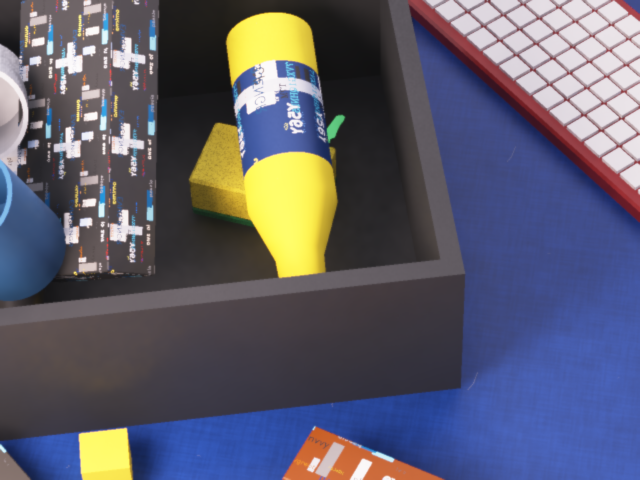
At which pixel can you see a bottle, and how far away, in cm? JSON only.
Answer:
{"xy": [283, 139], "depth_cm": 139.3}

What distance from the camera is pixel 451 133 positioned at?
1.528 meters

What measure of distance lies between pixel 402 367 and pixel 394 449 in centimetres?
5.3

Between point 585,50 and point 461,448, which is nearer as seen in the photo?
point 461,448

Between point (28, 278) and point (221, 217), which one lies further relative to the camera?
point (221, 217)

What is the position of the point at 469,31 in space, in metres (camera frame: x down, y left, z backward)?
(-0.155, -0.111, -1.570)

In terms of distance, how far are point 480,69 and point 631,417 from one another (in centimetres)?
31.6

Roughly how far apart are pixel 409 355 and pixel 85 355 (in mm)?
207

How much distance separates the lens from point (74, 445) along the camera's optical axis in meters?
1.363

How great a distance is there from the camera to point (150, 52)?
135.7 cm

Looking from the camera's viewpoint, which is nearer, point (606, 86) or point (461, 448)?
point (461, 448)

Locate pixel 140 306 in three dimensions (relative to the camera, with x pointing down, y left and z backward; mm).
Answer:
(40, 109, -1282)

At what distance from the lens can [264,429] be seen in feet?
4.486

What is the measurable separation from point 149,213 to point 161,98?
0.734ft

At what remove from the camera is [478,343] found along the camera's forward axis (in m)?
1.406

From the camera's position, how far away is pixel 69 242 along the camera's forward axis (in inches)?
53.08

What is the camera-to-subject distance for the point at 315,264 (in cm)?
136.4

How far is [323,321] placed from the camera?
1311 mm
